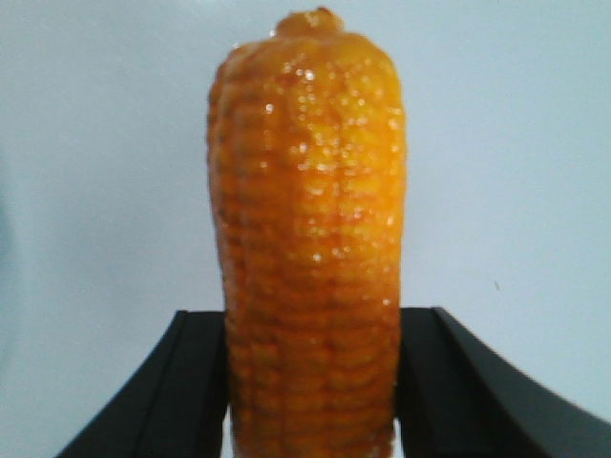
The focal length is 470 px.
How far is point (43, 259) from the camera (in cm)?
18.8
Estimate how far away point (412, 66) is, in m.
0.217
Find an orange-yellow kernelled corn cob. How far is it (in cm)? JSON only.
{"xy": [306, 118], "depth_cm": 8.0}
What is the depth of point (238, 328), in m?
0.093
